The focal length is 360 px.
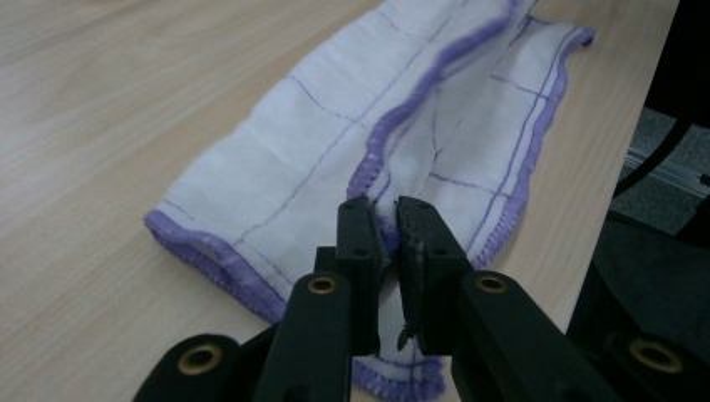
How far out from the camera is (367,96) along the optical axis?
0.186 meters

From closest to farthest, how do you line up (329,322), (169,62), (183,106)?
(329,322)
(183,106)
(169,62)

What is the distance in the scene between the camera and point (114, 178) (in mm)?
155

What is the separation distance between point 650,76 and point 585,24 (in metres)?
0.063

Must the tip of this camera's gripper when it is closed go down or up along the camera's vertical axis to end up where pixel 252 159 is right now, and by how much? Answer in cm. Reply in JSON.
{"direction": "up", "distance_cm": 2.5}

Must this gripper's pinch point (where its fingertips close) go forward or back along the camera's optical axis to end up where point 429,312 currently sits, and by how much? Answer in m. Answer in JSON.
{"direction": "back", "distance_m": 0.038}

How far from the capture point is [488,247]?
133 mm

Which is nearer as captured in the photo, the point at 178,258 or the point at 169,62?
the point at 178,258

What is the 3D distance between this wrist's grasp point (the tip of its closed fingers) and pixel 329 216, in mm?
28

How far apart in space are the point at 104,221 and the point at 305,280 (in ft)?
0.374

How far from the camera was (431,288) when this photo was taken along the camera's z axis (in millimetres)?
75

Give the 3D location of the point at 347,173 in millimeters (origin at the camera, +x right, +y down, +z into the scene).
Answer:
(-3, -12, 153)

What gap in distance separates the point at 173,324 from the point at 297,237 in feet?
0.167

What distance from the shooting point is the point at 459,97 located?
0.189 m

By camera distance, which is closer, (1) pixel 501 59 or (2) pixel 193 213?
(2) pixel 193 213

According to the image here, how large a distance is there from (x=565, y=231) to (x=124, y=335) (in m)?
0.174

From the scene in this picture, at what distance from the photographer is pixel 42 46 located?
0.204 m

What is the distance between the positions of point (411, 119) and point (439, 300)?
108 millimetres

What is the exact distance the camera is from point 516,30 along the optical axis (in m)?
0.232

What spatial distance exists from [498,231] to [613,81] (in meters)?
0.163

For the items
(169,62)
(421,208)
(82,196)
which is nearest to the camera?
(421,208)

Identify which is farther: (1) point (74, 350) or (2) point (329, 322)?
(1) point (74, 350)

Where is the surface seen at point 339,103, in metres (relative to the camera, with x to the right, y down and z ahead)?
(-0.008, -0.050, 0.184)

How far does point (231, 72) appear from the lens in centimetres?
20.3

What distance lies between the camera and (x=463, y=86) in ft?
0.631

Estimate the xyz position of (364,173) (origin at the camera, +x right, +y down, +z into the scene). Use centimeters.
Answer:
(0.3, -1.0, 13.3)

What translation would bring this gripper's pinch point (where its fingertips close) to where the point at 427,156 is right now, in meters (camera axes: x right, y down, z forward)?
(0.023, -0.028, 0.050)
